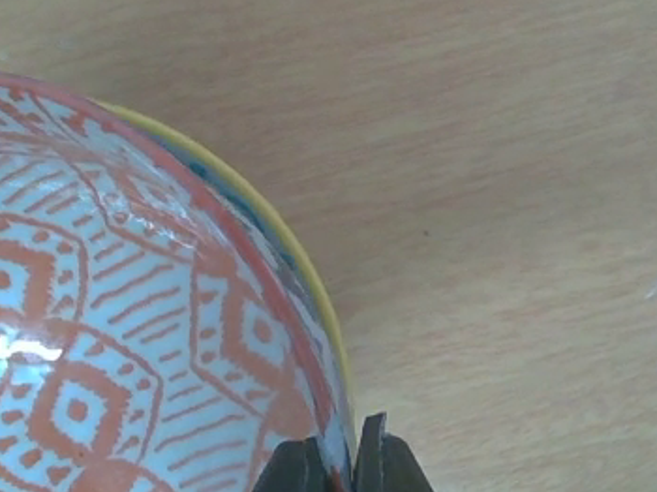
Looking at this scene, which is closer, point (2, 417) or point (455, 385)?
point (2, 417)

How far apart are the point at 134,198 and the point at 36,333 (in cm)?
3.8

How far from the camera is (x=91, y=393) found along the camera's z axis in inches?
5.69

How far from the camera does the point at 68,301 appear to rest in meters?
0.141

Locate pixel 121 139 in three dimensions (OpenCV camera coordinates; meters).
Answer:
(-0.032, -0.016, 0.114)

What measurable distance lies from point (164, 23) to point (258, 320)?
13.4cm

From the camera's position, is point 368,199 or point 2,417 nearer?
point 2,417

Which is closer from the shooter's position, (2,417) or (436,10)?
(2,417)

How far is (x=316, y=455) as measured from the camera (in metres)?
0.086

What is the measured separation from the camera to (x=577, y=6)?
23.1 centimetres

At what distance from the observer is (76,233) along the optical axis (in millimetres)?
134

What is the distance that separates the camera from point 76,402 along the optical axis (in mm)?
145

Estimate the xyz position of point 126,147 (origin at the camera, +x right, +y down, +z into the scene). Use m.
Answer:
(-0.032, -0.016, 0.116)

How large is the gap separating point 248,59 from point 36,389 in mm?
123

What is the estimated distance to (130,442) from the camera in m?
0.142

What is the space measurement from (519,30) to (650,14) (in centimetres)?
4.3

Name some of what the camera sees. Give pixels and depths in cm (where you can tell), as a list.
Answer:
- red-patterned bowl (4, 376): 14.7 cm
- yellow-rimmed bowl (282, 245)

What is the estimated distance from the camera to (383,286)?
8.97 inches
